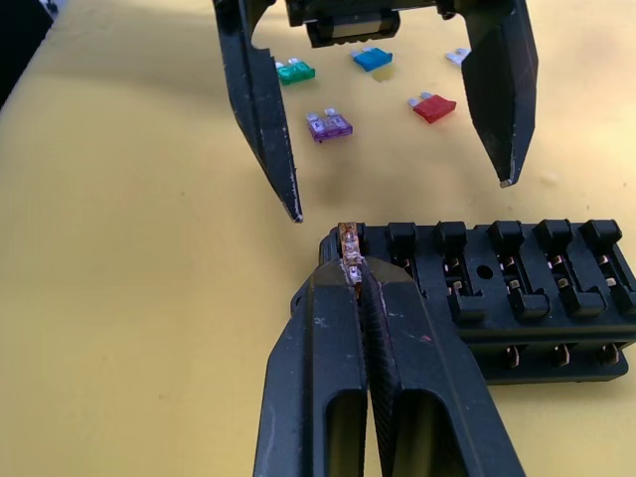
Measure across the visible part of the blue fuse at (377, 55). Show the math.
True size ≈ 2.0 cm
Edge pixels: (357, 62), (390, 52)
Size in the image = sqrt((390 - 357)^2 + (62 - 52)^2) = 34 px
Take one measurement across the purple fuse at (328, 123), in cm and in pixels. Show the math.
True size ≈ 1.8 cm
Edge pixels: (309, 129), (345, 119)
Size in the image = sqrt((345 - 309)^2 + (129 - 119)^2) = 37 px
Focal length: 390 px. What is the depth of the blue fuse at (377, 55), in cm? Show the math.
Depth = focal length * true size / size in the image = 390 * 2.0 / 34 = 22.9 cm
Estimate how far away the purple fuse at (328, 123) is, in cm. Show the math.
Depth = focal length * true size / size in the image = 390 * 1.8 / 37 = 19.0 cm
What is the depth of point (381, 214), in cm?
15.7
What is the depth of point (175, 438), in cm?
11.0
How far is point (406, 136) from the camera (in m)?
0.186
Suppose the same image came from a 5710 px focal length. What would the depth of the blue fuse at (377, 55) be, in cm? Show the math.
Depth = focal length * true size / size in the image = 5710 * 2.0 / 34 = 335.9 cm
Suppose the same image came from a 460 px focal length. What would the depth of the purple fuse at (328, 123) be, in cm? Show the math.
Depth = focal length * true size / size in the image = 460 * 1.8 / 37 = 22.4 cm
